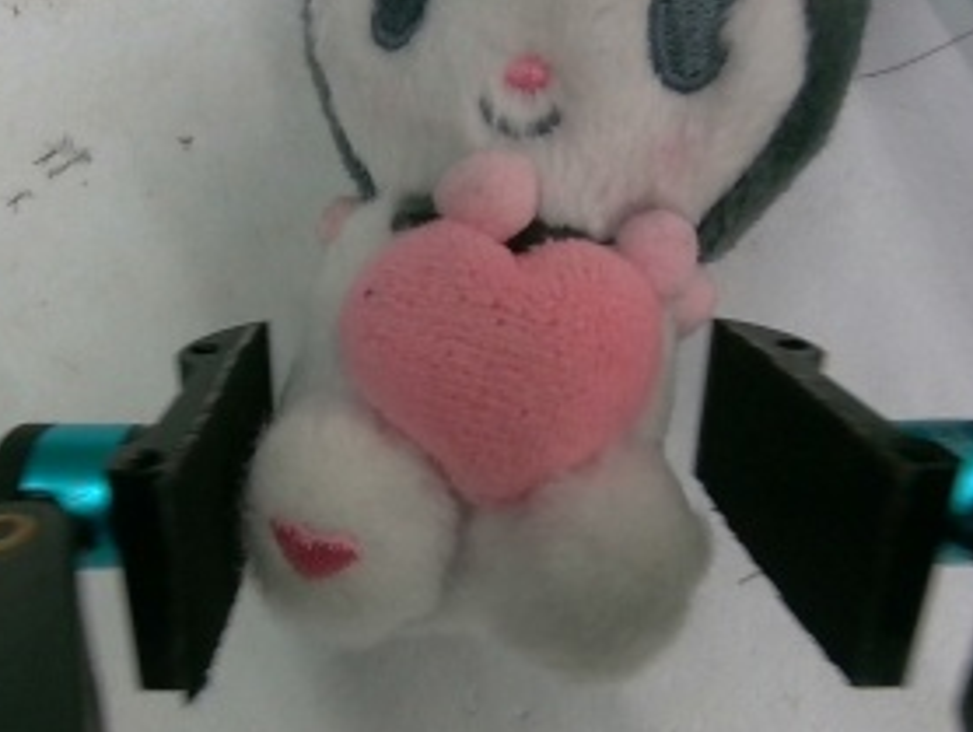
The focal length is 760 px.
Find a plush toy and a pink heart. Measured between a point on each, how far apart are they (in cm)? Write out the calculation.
Plush toy: pixel (582, 78), depth: about 7.2 cm
Pink heart: pixel (498, 341), depth: about 6.5 cm
Offset across the image: about 2.7 cm
Depth offset = 7.2 - 6.5 = 0.7 cm
Distance = sqrt(offset across the image^2 + depth offset^2) = sqrt(2.7^2 + 0.7^2) = 2.8 cm
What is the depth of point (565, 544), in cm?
6.7
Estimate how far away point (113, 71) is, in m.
0.125
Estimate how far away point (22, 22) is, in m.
0.127
